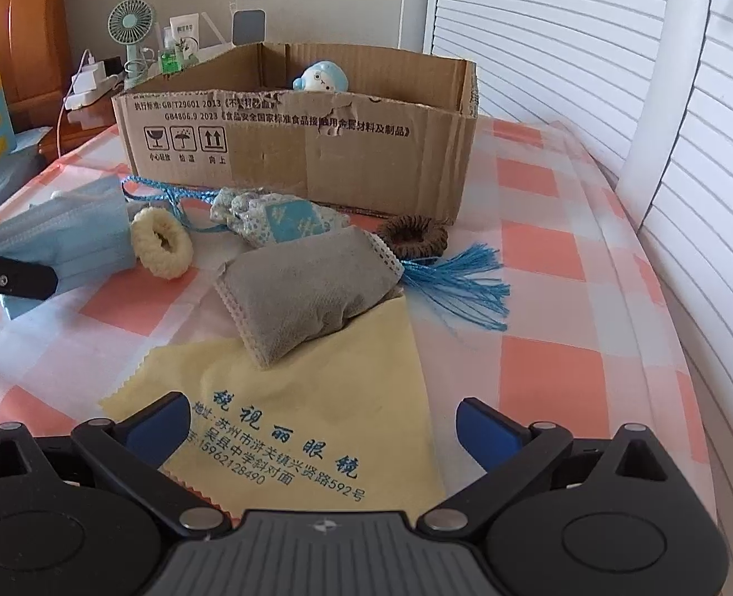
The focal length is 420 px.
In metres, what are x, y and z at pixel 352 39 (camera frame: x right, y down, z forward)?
(-0.021, -0.638, 0.882)

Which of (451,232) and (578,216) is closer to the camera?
(451,232)

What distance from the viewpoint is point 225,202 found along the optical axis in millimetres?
222

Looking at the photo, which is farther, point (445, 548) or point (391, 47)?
point (391, 47)

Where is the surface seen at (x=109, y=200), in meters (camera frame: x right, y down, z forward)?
(-0.128, -0.050, 0.175)

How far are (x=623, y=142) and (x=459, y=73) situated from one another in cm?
20.0

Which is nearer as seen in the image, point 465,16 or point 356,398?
point 356,398

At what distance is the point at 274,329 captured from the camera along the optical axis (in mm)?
173

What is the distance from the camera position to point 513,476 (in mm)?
74

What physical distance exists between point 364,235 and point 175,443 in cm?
14.4

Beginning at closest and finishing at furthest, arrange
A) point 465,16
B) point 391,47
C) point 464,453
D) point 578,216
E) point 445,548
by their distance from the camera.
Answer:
point 445,548, point 464,453, point 578,216, point 465,16, point 391,47

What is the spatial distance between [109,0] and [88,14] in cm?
6.5

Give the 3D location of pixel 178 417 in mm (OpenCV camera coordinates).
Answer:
(-63, 41, 126)

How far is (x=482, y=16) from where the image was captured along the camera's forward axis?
0.615 metres

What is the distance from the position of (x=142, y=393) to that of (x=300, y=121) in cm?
17.1

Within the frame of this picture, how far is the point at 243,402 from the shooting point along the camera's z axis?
0.516ft

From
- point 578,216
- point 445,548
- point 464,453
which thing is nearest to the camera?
point 445,548

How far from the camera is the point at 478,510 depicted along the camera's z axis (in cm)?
6.3

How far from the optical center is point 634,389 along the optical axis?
17.2 centimetres

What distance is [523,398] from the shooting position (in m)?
0.169

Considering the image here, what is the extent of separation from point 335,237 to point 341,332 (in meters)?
0.057

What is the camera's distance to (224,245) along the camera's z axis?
23.2 centimetres

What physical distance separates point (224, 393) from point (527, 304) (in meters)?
0.159
